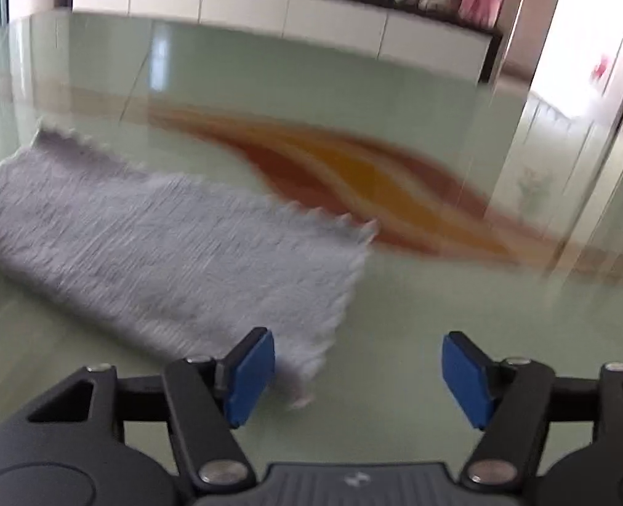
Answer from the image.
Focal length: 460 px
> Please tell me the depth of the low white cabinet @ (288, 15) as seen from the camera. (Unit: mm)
1591 millimeters
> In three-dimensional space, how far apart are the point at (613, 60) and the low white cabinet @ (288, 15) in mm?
1727 millimeters
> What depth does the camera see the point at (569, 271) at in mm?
277 millimeters
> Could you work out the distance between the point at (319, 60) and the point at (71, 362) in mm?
489 millimeters
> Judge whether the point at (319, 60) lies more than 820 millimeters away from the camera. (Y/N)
N
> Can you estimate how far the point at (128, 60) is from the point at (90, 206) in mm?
331 millimeters
